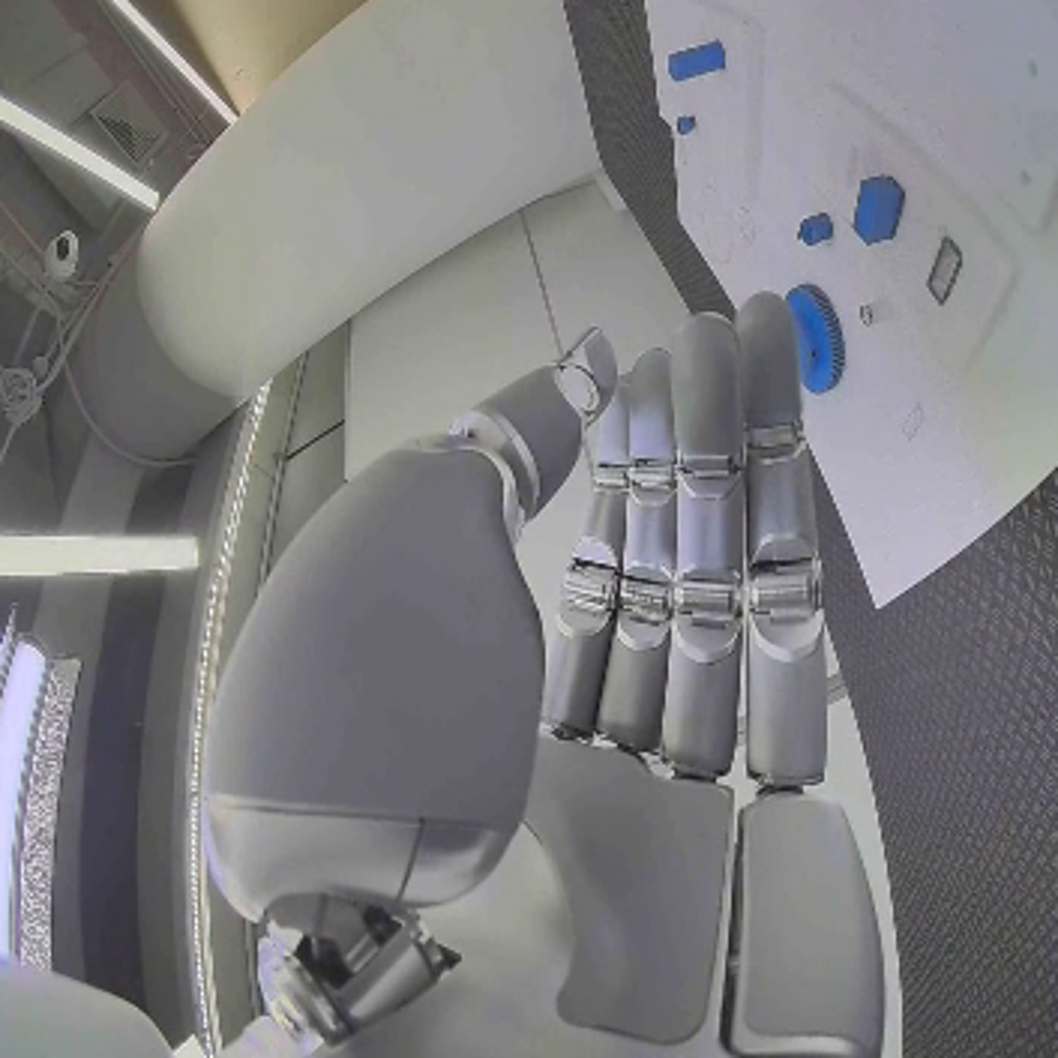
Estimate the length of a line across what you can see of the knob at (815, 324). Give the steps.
Physical size ≈ 5.4 cm
Edges: (809, 287), (828, 390)
Size in the image = √((828 - 809)² + (390 - 287)²) = 105 px
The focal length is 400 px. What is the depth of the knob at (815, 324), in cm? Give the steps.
Depth = focal length × physical size / size in the image = 400 × 5.4 / 105 = 20.6 cm
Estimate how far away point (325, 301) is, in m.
1.42
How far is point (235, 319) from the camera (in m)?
1.31
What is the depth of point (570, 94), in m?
1.14
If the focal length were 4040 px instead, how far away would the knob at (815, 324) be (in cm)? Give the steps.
Depth = focal length × physical size / size in the image = 4040 × 5.4 / 105 = 207.8 cm
